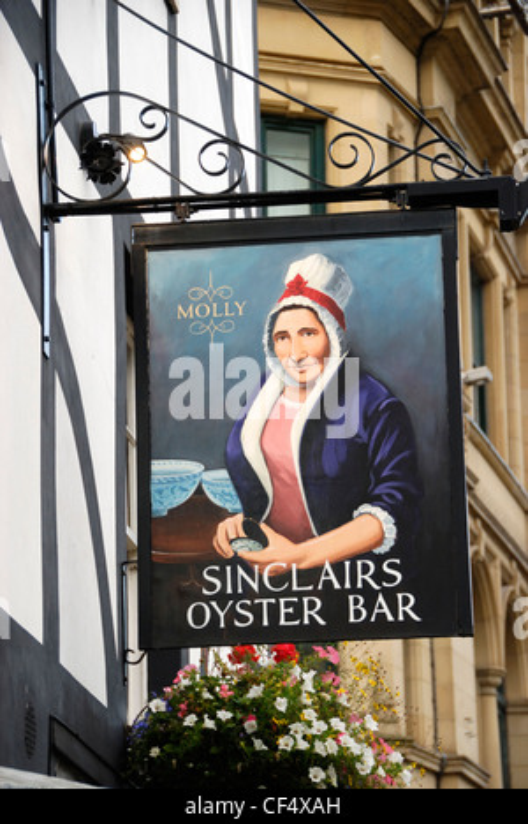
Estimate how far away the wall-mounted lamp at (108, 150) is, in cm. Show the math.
Endpoints: (79, 154), (147, 154)
Physical size ≈ 31.0 cm
Apparent size = 147 − 79 = 68 px
Focal length ≈ 2270 px
Depth = focal length × physical size / apparent size = 2270 × 31.0 / 68 = 1034.9 cm
